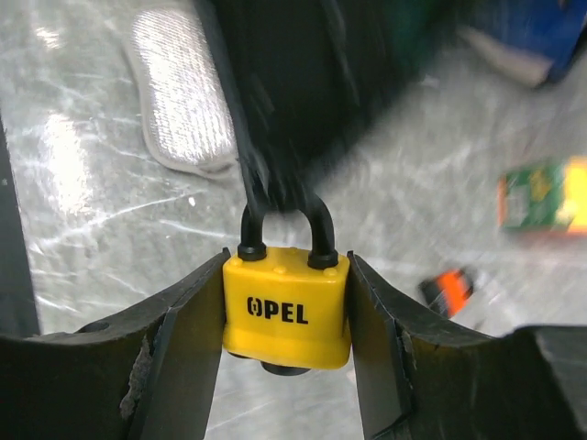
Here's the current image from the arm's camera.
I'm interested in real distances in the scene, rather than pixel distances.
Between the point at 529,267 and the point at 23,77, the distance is 56.3cm.
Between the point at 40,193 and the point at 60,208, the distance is 1.9cm.
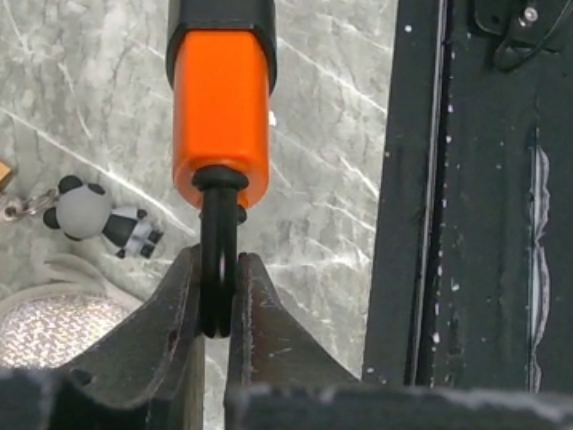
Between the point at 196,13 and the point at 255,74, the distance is 1.6cm.
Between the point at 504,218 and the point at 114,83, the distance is 24.6cm.
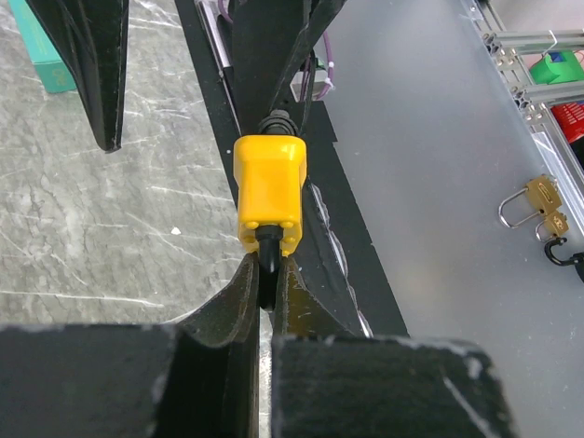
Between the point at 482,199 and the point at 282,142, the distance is 50.3cm.
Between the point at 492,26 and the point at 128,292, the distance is 78.7cm.
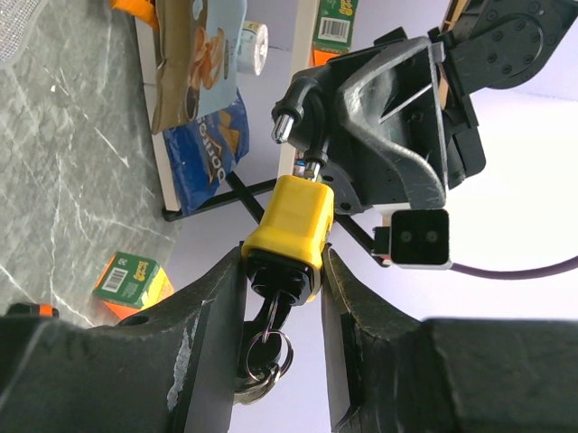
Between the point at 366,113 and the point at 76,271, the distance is 45.5cm.
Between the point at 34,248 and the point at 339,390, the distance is 41.5cm.
